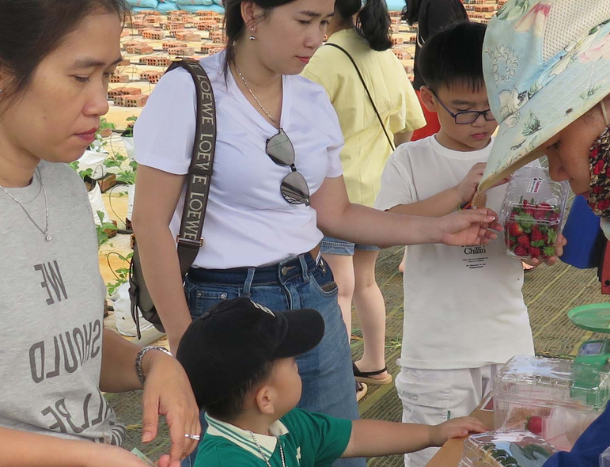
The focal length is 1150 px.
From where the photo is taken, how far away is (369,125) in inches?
165

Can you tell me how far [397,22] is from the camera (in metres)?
13.9

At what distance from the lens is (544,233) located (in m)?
2.37

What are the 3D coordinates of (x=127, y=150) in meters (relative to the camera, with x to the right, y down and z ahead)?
(-1.02, -0.47, 6.90)

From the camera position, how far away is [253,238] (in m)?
2.37

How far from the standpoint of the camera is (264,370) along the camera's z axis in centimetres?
192

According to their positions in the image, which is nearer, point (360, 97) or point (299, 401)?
point (299, 401)

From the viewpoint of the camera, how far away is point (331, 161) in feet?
8.34

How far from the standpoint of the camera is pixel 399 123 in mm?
4284

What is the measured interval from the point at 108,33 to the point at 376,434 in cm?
103

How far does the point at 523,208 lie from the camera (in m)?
2.39

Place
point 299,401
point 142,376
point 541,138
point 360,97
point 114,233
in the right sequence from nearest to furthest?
1. point 541,138
2. point 142,376
3. point 299,401
4. point 360,97
5. point 114,233

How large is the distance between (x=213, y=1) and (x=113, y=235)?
9.58 metres

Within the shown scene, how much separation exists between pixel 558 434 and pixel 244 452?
0.54 meters

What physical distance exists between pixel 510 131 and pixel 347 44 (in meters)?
2.79

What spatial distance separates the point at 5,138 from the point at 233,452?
68cm

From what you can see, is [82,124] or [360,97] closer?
[82,124]

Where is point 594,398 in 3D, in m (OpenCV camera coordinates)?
(0.53, 0.30, 2.04)

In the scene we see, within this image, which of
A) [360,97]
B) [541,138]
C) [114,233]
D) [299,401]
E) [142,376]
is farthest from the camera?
[114,233]

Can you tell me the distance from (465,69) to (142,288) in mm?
869

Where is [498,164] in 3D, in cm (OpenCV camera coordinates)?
(23, -8, 135)

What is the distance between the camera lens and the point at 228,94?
237cm

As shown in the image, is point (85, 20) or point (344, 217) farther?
point (344, 217)
